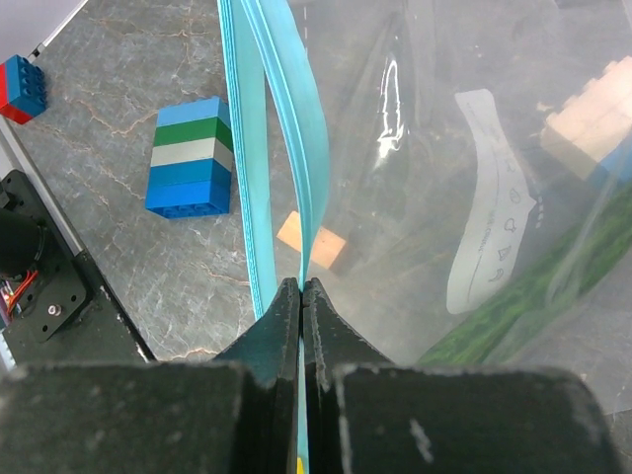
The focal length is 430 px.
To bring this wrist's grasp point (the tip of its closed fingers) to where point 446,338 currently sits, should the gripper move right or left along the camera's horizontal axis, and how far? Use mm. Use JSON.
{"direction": "right", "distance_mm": 93}

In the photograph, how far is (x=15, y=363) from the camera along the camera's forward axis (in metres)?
0.40

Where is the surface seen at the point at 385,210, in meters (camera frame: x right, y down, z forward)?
(0.052, -0.020, 0.325)

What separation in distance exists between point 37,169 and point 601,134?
53.5cm

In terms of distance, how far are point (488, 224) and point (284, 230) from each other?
14.6 cm

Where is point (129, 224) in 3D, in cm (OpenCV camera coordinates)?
(-17.7, -1.2, 40.1)

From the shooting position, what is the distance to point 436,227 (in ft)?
1.02

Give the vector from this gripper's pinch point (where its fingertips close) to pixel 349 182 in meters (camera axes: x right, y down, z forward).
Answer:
(0.031, -0.061, 0.190)

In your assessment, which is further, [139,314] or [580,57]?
[139,314]

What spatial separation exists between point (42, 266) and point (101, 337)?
0.333 ft

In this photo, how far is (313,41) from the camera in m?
0.38

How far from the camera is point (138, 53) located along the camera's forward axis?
1.505ft

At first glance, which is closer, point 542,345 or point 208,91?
point 542,345

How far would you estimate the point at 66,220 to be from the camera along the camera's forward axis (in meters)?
0.43

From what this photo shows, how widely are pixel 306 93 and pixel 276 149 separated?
0.25 metres

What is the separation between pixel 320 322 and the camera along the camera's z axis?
4.02 inches

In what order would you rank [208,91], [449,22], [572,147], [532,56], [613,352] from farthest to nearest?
1. [208,91]
2. [449,22]
3. [532,56]
4. [572,147]
5. [613,352]

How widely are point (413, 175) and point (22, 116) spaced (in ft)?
1.48

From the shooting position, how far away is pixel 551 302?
0.28 meters

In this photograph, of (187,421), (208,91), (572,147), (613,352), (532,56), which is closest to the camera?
(187,421)

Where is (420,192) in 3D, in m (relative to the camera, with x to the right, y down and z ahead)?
(0.078, -0.033, 0.320)

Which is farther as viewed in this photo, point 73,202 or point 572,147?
point 73,202

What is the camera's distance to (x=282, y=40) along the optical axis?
111 millimetres

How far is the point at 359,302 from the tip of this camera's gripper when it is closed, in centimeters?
17.0

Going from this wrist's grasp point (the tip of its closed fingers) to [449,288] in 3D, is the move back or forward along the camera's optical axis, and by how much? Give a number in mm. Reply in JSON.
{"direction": "forward", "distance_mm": 148}

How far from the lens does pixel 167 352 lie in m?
0.35

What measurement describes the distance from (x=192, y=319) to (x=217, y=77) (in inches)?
9.14
